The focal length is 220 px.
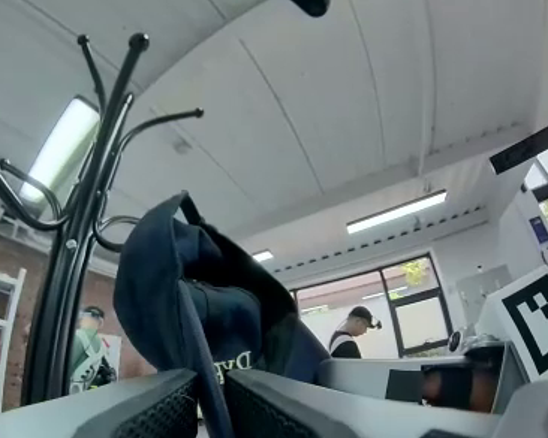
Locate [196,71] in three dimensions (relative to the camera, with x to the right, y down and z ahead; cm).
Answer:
(-44.6, -100.0, 134.7)

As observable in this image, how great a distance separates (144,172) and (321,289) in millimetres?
3769

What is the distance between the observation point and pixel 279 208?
109.62 inches

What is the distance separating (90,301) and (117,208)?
1505mm

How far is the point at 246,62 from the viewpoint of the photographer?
1387 millimetres

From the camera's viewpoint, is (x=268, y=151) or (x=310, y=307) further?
(x=310, y=307)

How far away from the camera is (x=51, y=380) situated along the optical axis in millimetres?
114

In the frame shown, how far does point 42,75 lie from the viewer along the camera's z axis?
94.1cm

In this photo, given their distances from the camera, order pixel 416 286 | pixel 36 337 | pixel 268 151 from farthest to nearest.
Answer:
pixel 416 286, pixel 268 151, pixel 36 337

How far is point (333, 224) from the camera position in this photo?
3299 millimetres

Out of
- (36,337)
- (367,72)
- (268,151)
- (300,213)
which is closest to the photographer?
(36,337)

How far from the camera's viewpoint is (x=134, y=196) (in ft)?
6.936

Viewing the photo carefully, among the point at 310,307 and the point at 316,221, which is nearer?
the point at 316,221

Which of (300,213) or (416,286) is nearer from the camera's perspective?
(300,213)

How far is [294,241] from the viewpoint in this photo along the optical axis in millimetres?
3542

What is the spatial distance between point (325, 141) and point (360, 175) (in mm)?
682

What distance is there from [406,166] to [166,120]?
2.705m

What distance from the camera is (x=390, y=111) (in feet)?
6.219

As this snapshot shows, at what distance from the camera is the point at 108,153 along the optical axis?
0.292 metres

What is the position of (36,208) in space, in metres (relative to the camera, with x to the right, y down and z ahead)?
(-2.677, -0.260, 1.732)

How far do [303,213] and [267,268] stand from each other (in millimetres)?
1945

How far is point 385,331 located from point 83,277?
14.260 ft

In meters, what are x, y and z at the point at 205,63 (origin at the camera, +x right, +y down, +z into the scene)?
(-0.376, -1.026, 1.322)
